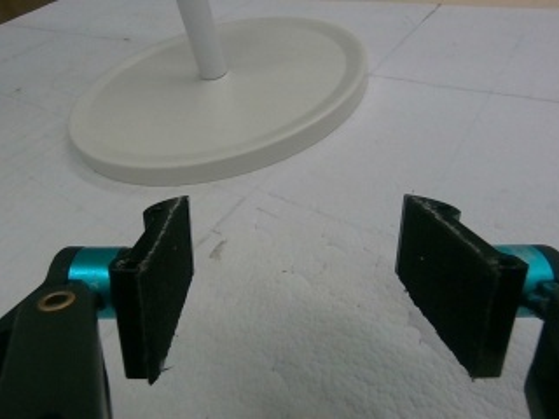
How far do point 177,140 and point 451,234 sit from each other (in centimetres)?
16.4

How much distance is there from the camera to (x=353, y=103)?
0.732 feet

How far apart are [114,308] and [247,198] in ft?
0.40

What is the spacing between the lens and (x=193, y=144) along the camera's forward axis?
0.664ft

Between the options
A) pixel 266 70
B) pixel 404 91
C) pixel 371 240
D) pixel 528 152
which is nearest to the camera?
pixel 371 240

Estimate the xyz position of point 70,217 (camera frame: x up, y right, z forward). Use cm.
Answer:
(-0.4, -10.9, 19.1)

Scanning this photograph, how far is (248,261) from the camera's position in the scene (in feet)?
0.51

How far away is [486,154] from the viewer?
0.18 metres

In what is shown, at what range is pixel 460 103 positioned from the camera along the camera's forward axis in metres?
0.22

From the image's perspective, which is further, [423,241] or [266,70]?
[266,70]

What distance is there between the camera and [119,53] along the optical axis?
36.2 centimetres

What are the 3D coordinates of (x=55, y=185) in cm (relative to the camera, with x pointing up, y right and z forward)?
(1.4, -13.2, 21.4)

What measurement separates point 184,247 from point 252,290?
0.06 metres

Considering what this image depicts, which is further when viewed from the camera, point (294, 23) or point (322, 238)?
point (294, 23)

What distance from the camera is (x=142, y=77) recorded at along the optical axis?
0.920ft

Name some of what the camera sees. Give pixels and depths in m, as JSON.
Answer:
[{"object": "white gridded desk", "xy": [498, 131], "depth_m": 0.192}, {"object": "thin white pole", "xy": [203, 41], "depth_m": 0.242}]

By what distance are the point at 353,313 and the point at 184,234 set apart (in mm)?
69

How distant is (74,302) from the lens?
0.201 feet
